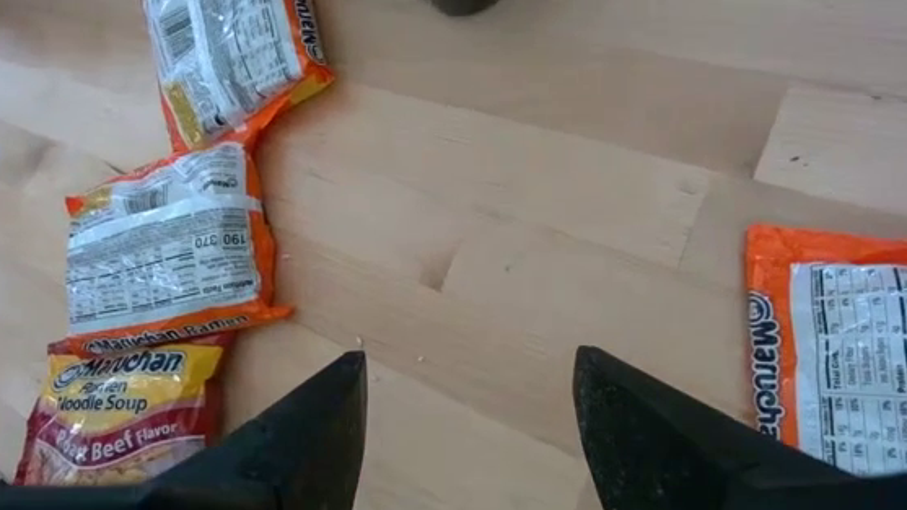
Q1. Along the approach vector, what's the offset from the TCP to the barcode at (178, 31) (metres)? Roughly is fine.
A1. 0.25

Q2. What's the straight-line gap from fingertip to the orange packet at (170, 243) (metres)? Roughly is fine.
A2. 0.24

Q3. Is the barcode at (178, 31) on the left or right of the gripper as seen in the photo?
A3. left

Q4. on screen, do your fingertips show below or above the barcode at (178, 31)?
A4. below

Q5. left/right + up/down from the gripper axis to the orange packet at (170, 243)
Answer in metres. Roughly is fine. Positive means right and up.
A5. [-0.15, -0.03]

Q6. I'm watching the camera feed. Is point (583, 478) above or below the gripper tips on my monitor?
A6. below

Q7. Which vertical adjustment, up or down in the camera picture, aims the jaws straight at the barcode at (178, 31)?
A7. up

